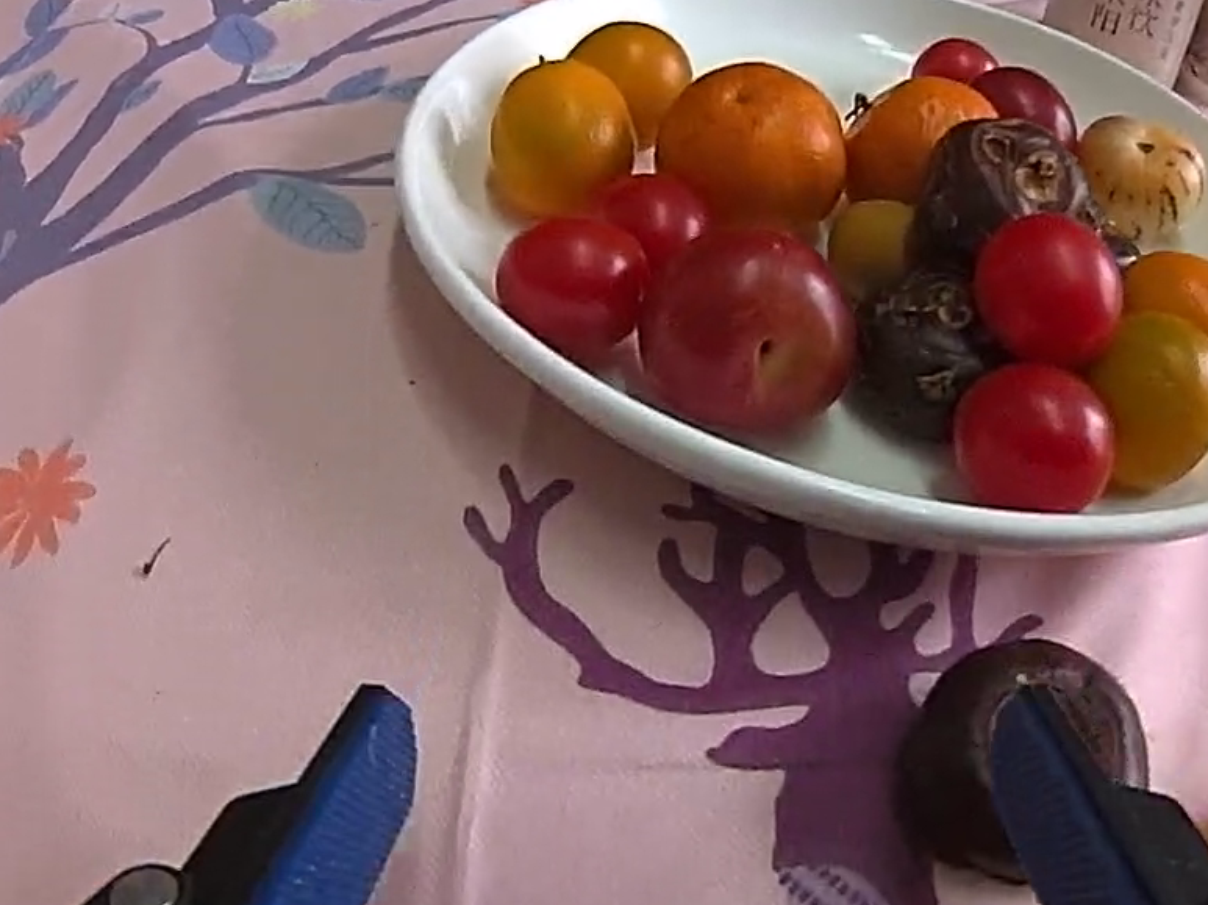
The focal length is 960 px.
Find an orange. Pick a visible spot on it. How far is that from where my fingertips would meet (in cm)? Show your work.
Where the fingertips would meet: pixel (699, 709), depth ≈ 13.1 cm
Orange: pixel (755, 136), depth ≈ 21.1 cm
Forward = object depth - fingertip depth = 21.1 - 13.1 = 8.0 cm
Right of the fingertips ≈ 1.3 cm
Down from the fingertips ≈ -10.8 cm
Distance = √(forward² + right² + down²) = √(8.0² + 1.3² + (-10.8)²) = 13.5 cm
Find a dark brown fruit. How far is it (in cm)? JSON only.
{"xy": [946, 757], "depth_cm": 13.9}
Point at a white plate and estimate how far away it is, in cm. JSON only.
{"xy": [850, 38], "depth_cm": 31.7}
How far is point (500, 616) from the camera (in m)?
0.167
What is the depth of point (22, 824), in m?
0.126
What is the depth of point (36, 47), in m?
0.312
